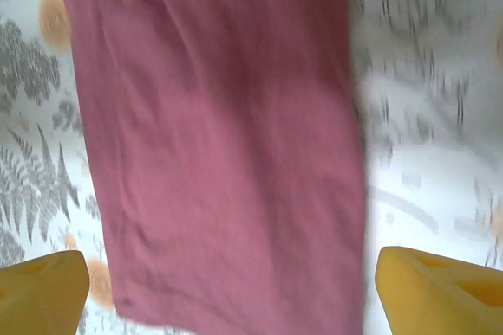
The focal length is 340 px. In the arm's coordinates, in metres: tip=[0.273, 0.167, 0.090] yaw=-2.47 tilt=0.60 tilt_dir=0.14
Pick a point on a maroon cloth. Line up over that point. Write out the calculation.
Maroon cloth: at (211, 35)
Spot straight below the gripper: (313, 188)
Error right in the picture ~ -0.048 m
Error up in the picture ~ 0.073 m
Picture right, in the arm's axes = (cos(yaw), sin(yaw)) = (cos(-2.47), sin(-2.47)) = (-0.783, -0.622)
Picture up, in the arm's axes = (-sin(yaw), cos(yaw)) = (0.622, -0.783)
Move = error right * picture right + error up * picture up = -0.048 * (-0.783, -0.622) + 0.073 * (0.622, -0.783) = (0.083, -0.027) m
Target = tip + move = (0.273, 0.167) + (0.083, -0.027) = (0.356, 0.140) m
Length of the move = sqrt(0.083**2 + (-0.027)**2) = 0.087 m
Lined up already (within 0.02 m)? 0.087 >= 0.02, so no
